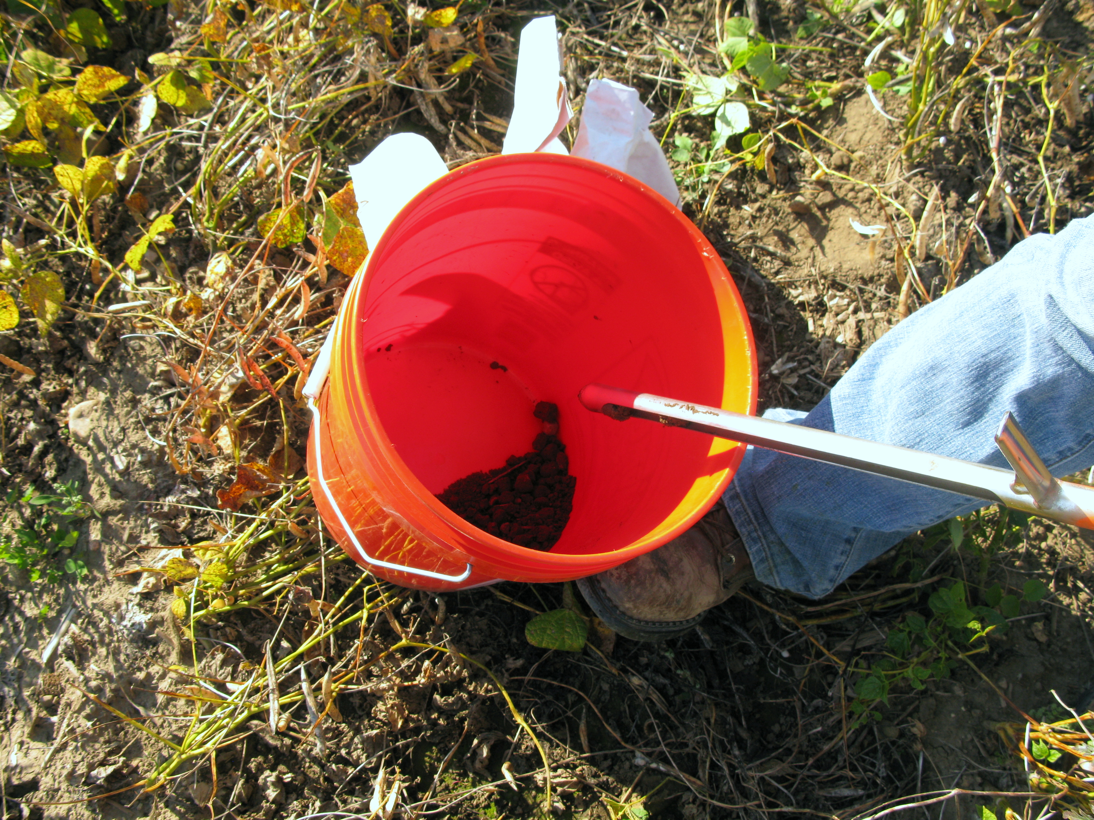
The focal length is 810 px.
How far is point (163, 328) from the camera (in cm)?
77.3
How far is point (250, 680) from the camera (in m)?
0.69
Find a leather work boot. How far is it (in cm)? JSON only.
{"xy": [672, 582], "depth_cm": 70.6}
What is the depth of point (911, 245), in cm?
84.4
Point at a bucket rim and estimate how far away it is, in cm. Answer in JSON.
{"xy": [393, 460], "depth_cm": 49.7}
